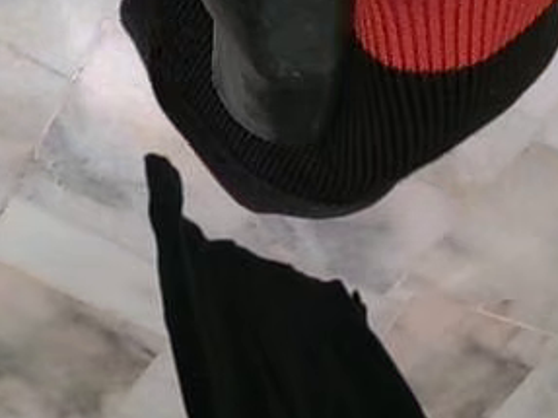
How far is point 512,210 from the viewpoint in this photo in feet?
3.59

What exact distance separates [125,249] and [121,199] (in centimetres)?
9.1

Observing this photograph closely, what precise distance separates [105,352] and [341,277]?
378mm

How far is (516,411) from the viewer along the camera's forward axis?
1458mm

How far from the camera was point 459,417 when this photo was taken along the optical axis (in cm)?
145.1

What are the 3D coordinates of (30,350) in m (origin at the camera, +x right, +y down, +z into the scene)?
(-0.368, 0.210, 1.190)

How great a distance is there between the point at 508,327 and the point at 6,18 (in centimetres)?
89.5

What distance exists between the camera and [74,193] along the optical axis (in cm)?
99.2

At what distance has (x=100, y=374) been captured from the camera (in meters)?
1.25

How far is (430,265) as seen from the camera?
1.16 meters

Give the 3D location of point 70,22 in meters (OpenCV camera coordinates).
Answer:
(-0.219, -0.198, 0.835)

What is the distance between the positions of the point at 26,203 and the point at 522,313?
77.8 centimetres

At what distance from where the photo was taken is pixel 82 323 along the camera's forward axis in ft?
3.81

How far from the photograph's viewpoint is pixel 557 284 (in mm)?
1217

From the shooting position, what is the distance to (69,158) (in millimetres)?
955

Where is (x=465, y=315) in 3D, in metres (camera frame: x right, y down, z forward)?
(0.301, 0.170, 1.246)
